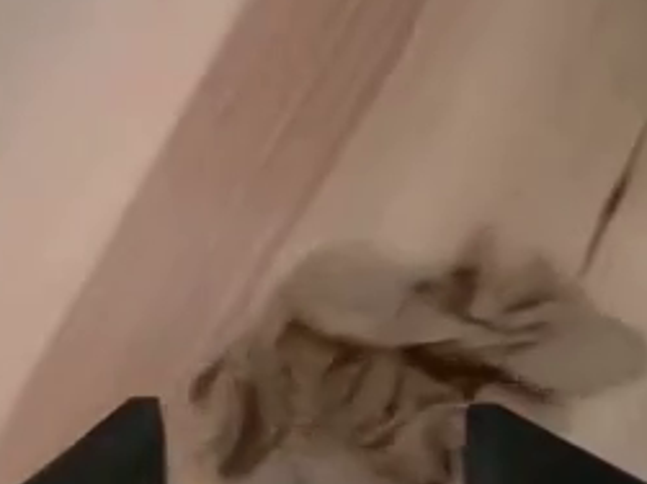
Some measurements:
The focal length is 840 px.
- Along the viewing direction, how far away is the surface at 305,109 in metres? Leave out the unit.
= 0.147
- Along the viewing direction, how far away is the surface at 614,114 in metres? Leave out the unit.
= 0.153
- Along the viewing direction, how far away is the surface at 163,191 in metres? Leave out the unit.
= 0.140
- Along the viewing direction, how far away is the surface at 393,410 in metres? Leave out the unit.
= 0.135
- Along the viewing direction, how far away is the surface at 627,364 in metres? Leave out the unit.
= 0.142
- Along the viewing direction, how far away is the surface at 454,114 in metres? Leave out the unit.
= 0.149
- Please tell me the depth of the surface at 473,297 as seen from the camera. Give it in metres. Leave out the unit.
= 0.142
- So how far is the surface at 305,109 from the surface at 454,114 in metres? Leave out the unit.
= 0.026
